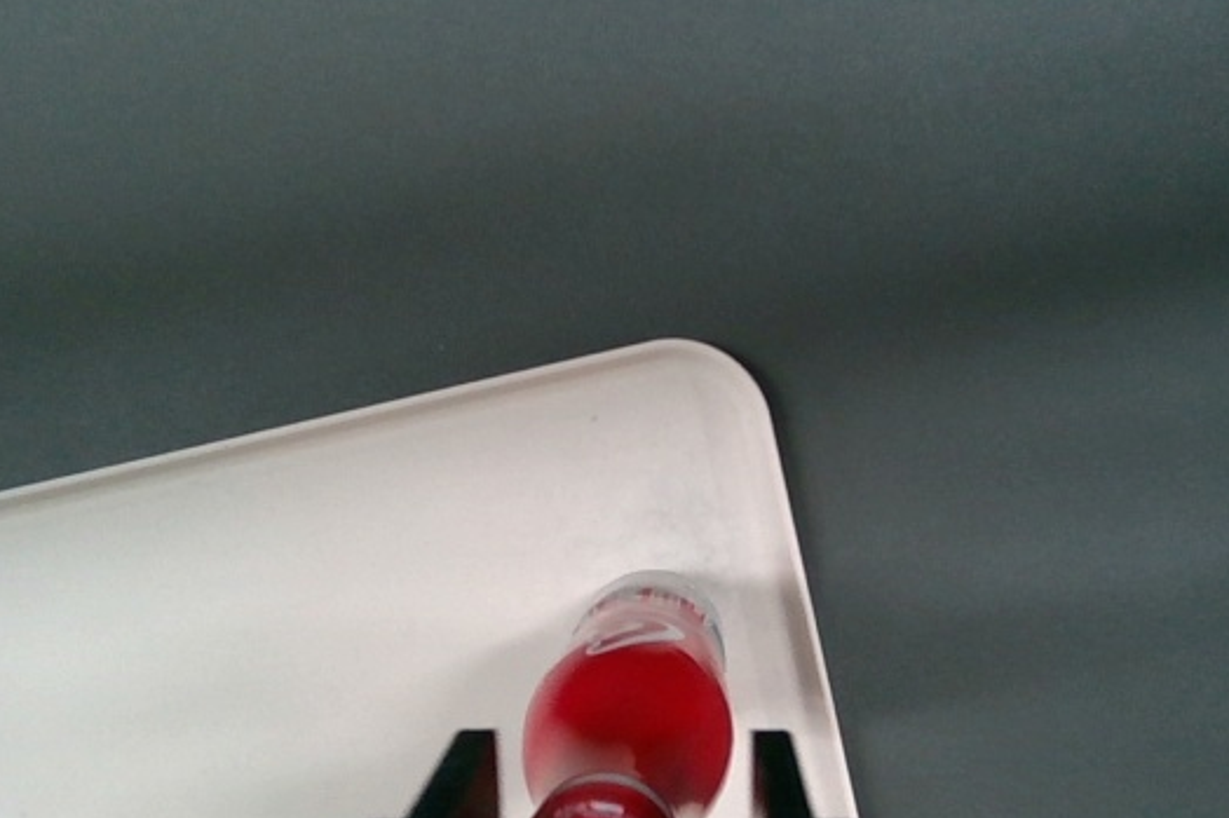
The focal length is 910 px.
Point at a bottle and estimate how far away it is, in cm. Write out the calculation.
Location: (627, 741)
Edges: (525, 742), (709, 803)
Apparent size = sqrt((709 - 525)^2 + (803 - 742)^2) = 194 px
Actual size ≈ 4.5 cm
Depth = focal length * actual size / apparent size = 910 * 4.5 / 194 = 21.1 cm
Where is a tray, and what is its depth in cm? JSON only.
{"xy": [216, 652], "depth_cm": 32.8}
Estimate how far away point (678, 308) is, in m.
0.324
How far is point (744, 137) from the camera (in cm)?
32.2
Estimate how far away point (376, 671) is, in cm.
32.8
